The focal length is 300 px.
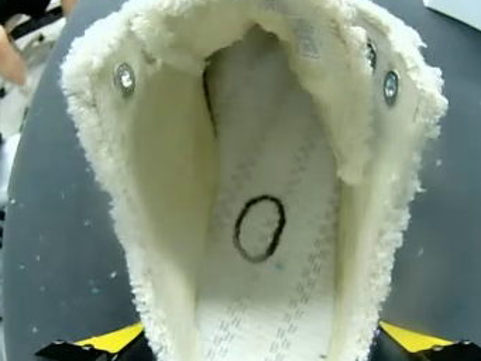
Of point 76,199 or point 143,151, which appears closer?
point 143,151

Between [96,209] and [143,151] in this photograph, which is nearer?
[143,151]

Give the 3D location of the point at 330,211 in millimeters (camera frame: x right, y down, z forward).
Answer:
(43, 14, 138)

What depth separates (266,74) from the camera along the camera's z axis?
0.169 metres

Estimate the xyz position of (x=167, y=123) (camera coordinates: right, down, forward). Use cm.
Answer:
(-2.6, -2.1, 10.3)

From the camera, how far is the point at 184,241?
0.116 meters

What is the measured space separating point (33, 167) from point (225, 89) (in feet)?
0.455

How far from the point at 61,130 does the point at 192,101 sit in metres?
0.115

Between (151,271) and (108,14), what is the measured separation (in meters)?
0.244

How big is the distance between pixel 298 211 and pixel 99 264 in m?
0.109

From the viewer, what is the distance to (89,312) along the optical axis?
0.136 m

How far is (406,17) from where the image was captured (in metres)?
0.204

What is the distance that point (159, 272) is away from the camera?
91 mm

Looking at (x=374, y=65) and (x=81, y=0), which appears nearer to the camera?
(x=374, y=65)

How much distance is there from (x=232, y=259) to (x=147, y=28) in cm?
10.0

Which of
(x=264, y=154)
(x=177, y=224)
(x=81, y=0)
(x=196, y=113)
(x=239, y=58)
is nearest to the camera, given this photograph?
(x=177, y=224)

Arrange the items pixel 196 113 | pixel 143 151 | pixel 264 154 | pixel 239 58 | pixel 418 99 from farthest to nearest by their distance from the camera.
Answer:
pixel 239 58
pixel 264 154
pixel 196 113
pixel 143 151
pixel 418 99

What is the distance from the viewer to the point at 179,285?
0.107 m

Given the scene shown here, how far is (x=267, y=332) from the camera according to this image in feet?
0.387

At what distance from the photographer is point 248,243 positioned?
5.29 inches

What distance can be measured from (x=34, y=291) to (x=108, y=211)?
0.072 m

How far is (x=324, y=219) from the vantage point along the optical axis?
5.37 inches

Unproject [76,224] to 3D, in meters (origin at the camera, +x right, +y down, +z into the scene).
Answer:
(-0.095, 0.022, 0.153)
